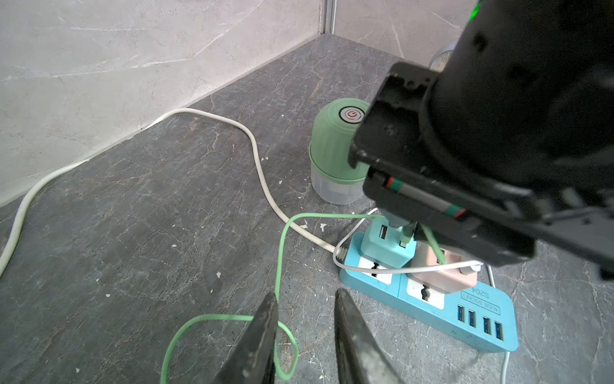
Input: Estimate the sideways and vertical offset of the mint green meat grinder at [331, 143] from the gripper's line of sight. In m, please.
Output: 0.026 meters right, 0.022 meters up
Input: Work out how far the mint green meat grinder at [331, 143] is from the camera's viewpoint. In m, please.
Output: 0.223 meters
